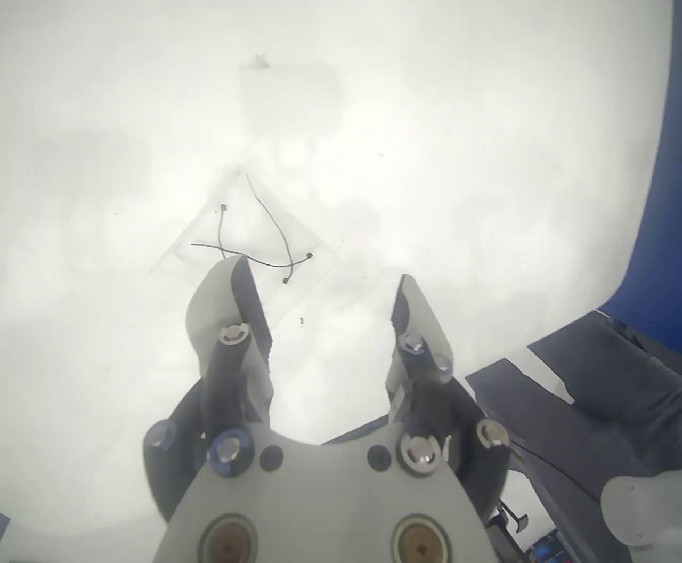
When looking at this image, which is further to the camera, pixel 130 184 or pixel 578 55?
pixel 578 55

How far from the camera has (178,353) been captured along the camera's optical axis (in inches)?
9.40

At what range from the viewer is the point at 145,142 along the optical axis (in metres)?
0.165

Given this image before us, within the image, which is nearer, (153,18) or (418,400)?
(418,400)

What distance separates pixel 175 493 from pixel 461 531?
0.207 ft

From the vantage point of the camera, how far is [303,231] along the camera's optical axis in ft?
0.727

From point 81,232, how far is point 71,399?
0.172 m

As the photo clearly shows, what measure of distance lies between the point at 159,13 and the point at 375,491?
0.250 meters

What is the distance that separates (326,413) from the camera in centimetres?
33.8

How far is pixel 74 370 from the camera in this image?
0.216 metres

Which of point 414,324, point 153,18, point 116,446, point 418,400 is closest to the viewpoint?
point 418,400

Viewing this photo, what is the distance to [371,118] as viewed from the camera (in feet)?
0.645

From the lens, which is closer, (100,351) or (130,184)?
(130,184)

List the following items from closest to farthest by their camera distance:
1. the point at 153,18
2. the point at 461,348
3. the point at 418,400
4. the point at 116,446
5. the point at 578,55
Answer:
the point at 418,400 → the point at 153,18 → the point at 578,55 → the point at 116,446 → the point at 461,348

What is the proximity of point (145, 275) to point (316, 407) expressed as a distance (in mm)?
245

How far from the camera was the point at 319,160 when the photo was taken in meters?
0.200

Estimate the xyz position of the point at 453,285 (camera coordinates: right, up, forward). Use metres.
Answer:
(0.144, -0.004, 0.297)

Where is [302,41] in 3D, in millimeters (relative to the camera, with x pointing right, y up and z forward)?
(-19, 162, 164)

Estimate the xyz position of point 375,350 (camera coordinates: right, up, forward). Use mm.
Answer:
(55, -83, 309)

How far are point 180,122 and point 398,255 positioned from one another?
210 mm

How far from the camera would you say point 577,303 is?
38.3cm

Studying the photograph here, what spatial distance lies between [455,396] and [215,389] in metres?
0.072

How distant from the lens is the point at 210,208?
19.4 cm
